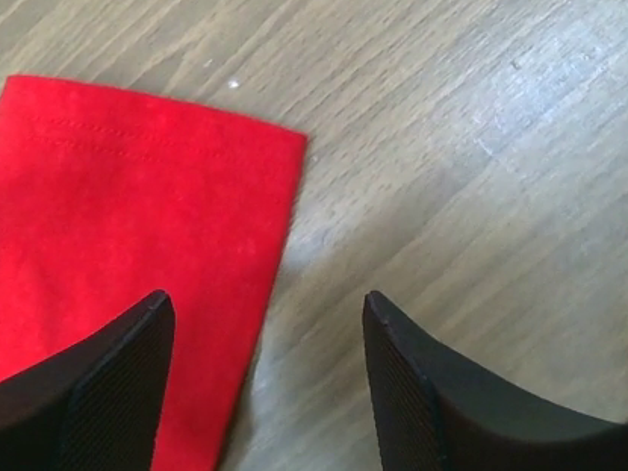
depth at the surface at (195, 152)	177 mm
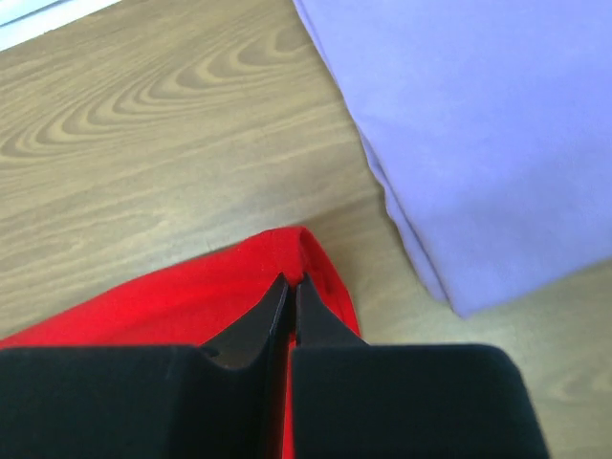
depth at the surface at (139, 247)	244 mm
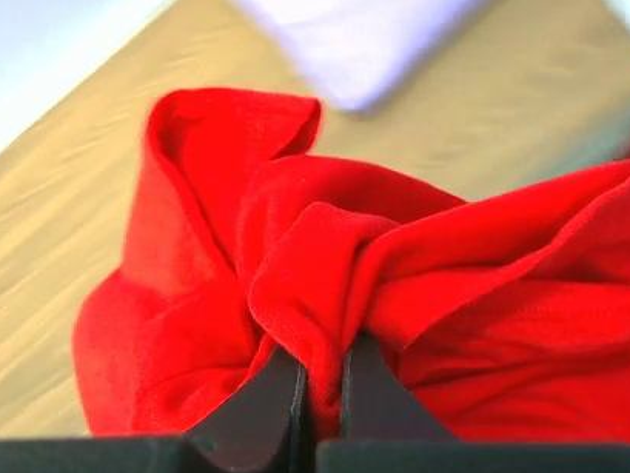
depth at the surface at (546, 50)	452 mm
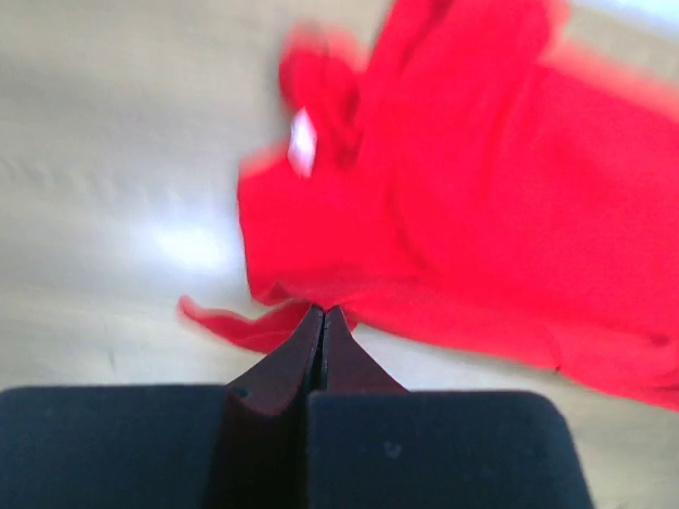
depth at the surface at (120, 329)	330 mm
